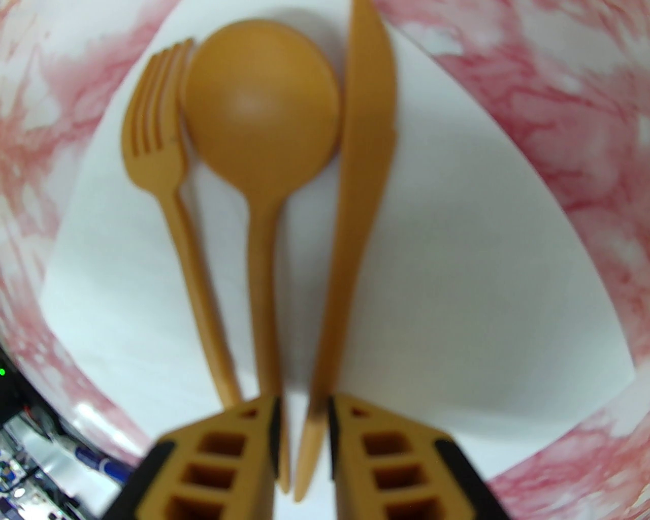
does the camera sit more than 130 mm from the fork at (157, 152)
no
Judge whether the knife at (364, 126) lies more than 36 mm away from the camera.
yes
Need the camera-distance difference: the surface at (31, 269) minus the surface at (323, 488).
34 mm
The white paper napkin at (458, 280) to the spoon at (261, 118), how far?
62 mm
